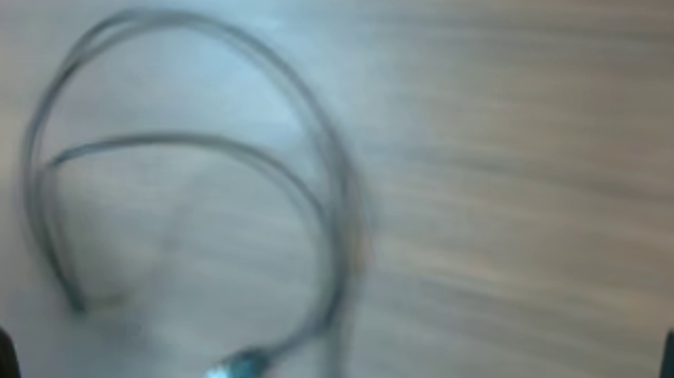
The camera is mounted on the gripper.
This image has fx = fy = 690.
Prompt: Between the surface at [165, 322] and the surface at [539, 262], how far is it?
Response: About 20.6 centimeters

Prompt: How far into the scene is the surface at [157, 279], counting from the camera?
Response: About 38.5 centimeters

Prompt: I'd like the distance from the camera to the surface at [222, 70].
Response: About 35.9 centimeters

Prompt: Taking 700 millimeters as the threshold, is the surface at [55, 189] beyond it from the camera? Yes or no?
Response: No

